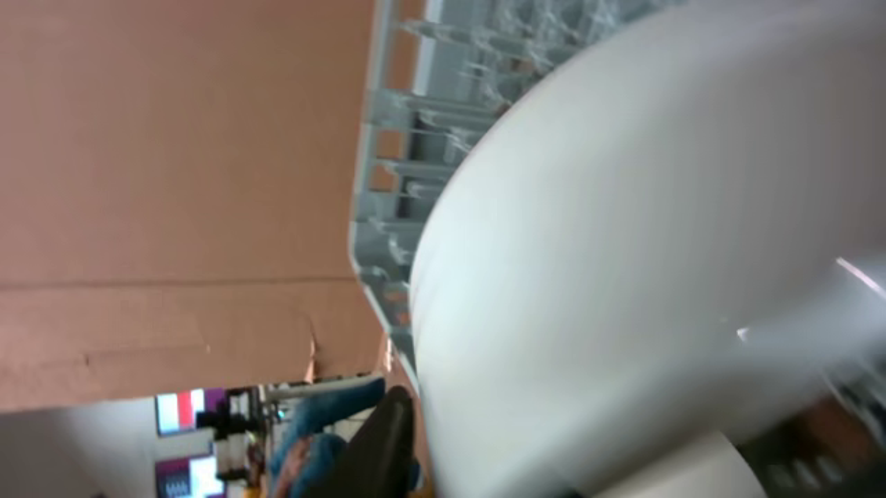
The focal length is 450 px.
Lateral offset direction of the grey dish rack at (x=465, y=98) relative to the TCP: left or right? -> Right.
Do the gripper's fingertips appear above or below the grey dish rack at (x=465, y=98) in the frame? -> Below.
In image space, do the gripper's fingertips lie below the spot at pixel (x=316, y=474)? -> No.
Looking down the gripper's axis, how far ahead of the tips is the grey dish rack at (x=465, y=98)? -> Approximately 33.3 cm.
